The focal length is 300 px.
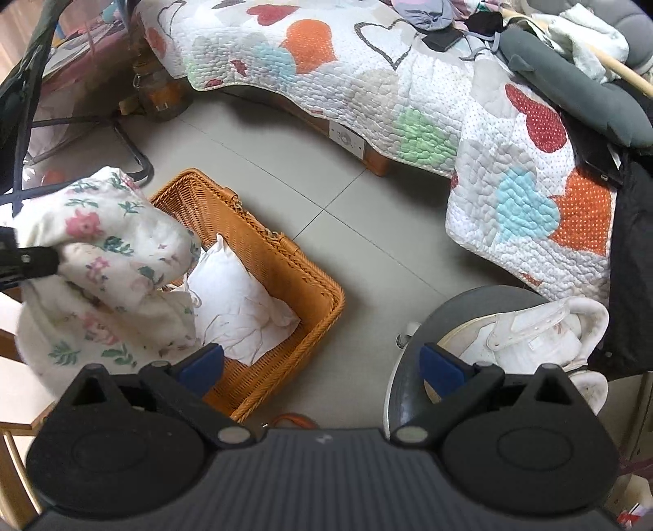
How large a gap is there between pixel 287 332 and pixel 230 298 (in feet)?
0.42

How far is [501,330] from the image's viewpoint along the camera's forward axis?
26.7 cm

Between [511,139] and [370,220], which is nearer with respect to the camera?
[511,139]

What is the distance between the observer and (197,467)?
0.138 feet

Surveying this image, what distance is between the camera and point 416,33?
31.8 cm

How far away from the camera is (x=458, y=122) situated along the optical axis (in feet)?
0.99

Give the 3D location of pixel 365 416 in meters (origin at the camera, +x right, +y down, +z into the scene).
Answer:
(0.077, 0.265, 0.511)

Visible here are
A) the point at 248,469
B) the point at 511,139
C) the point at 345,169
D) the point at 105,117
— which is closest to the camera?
the point at 248,469

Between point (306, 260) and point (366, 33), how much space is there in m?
0.35

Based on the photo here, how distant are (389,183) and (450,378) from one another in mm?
680

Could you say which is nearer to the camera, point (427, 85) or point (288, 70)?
point (427, 85)

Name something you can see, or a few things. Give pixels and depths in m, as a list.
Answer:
- orange wicker basket [261, 245]: 0.480 m

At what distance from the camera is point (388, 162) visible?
0.66 meters

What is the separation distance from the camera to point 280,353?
540 millimetres

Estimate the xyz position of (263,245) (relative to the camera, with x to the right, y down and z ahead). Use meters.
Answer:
(-0.096, -0.043, 0.476)

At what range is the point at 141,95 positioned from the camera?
749mm

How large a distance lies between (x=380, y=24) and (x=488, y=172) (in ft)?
0.97

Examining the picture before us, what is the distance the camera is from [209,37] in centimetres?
42.9
